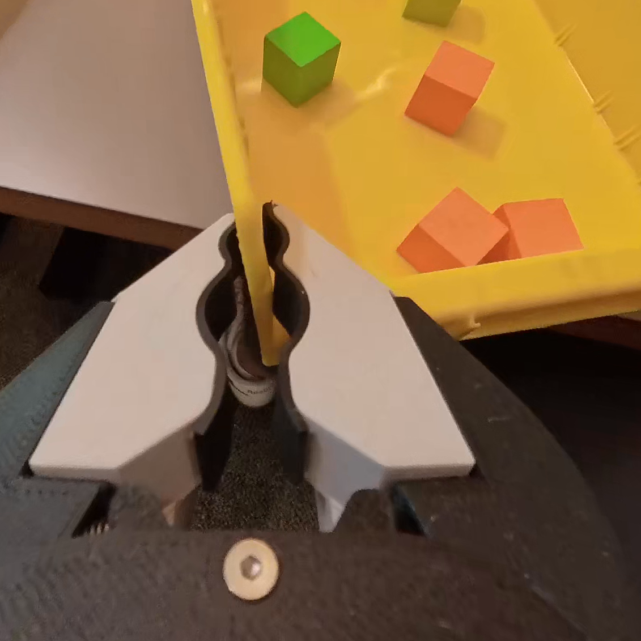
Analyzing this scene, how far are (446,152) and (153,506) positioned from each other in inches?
8.18

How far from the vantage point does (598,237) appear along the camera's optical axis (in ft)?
0.721

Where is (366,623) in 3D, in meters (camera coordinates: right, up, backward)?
(0.004, -0.030, -0.052)

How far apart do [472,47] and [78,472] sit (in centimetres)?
27.1

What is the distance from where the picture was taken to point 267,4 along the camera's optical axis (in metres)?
0.230

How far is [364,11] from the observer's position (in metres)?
0.238

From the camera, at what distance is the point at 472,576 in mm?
57

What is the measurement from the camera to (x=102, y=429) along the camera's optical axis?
0.068 m

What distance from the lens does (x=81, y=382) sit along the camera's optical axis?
0.074 m

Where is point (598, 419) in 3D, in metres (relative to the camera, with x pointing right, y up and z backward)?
(0.140, -0.047, -0.271)

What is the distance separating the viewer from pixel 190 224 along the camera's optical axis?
0.194 m

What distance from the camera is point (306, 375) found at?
0.081m

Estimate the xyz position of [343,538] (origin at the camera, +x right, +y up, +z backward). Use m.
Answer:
(0.002, -0.025, -0.058)

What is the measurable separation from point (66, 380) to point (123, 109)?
0.183 metres

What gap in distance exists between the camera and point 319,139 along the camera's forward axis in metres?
0.211
